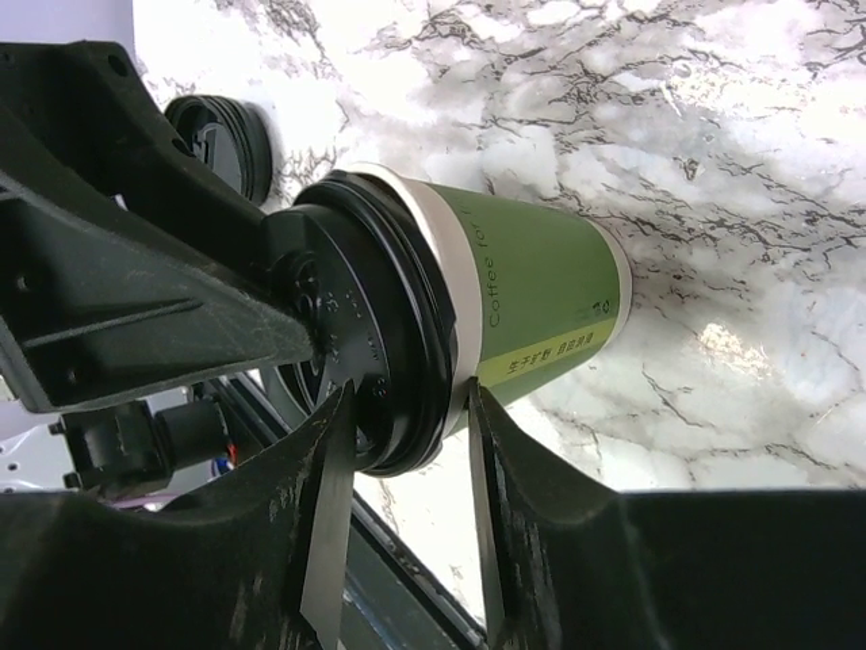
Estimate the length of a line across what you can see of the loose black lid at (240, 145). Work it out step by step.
Physical size ≈ 7.9 cm
Endpoints: (185, 98), (273, 173)
Size in pixels = sqrt((273 - 185)^2 + (173 - 98)^2) = 116 px
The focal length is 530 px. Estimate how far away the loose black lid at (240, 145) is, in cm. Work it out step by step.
Distance = focal length * physical size / size in pixels = 530 * 7.9 / 116 = 36.1 cm
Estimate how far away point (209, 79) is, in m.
0.448
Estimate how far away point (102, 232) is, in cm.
13.6
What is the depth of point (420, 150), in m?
0.281
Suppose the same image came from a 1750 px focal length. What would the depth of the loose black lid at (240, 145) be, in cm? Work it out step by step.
Distance = focal length * physical size / size in pixels = 1750 * 7.9 / 116 = 119.2 cm
